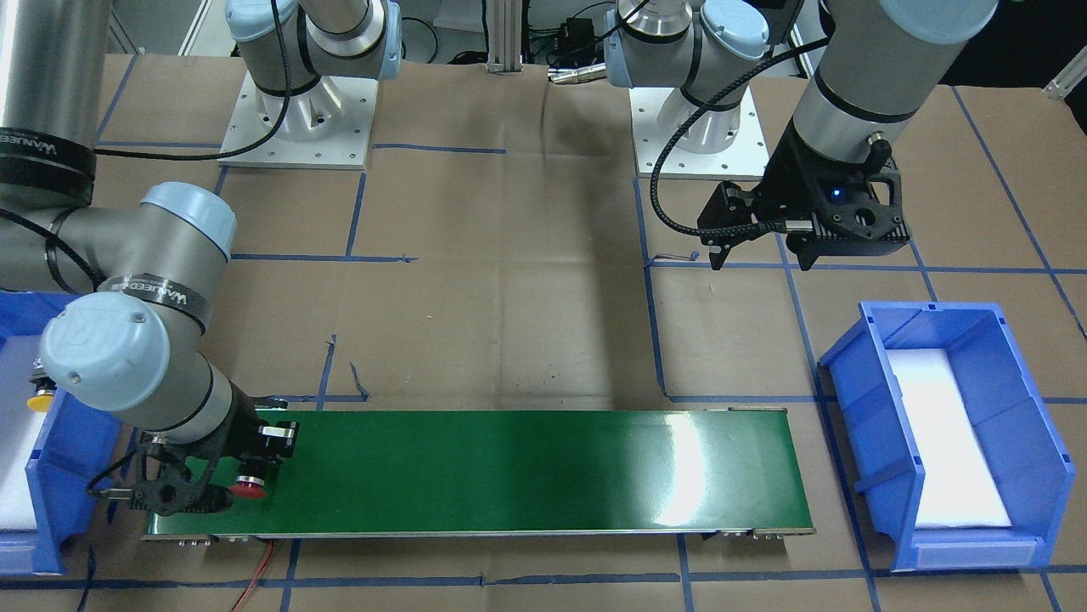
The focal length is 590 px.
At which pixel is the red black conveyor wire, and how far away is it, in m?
(270, 545), 0.733 m
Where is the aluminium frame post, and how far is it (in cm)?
(505, 17), 108.9 cm
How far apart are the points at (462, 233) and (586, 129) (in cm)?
32.4
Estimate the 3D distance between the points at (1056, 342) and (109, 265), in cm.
126.5
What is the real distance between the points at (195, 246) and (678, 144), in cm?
85.2
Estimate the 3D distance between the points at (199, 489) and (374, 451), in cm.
24.1
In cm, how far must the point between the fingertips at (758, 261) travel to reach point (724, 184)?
12.0
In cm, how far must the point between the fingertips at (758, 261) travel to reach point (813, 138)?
18.3
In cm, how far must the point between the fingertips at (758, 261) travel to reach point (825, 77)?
22.3
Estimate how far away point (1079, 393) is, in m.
0.903
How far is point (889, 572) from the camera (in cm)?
75.5
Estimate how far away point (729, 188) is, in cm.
51.1
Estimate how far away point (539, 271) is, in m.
0.966
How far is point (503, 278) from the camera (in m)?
0.955
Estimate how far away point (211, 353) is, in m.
0.868
